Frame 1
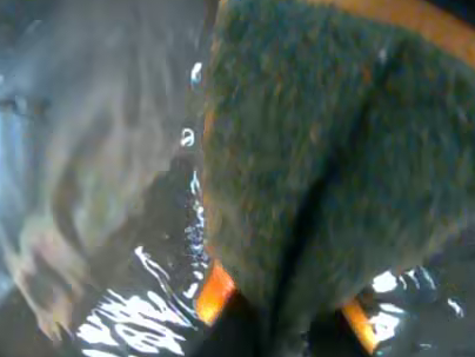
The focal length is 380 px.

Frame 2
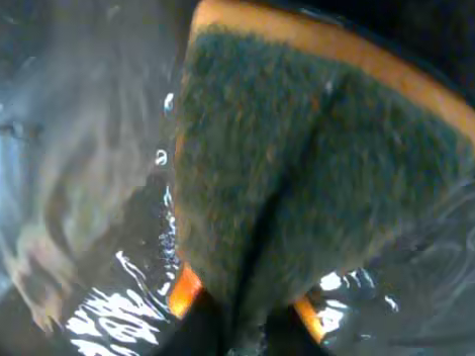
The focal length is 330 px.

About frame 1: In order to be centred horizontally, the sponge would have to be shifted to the left.
